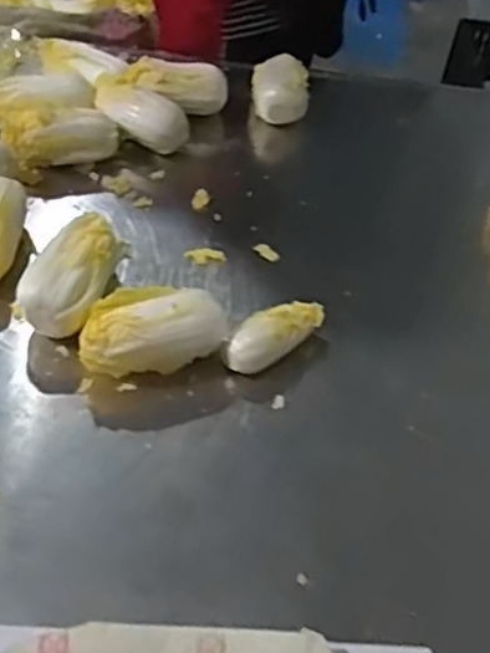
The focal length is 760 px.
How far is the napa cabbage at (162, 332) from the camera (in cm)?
75.9
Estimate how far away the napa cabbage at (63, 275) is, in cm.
79.7
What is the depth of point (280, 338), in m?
0.77
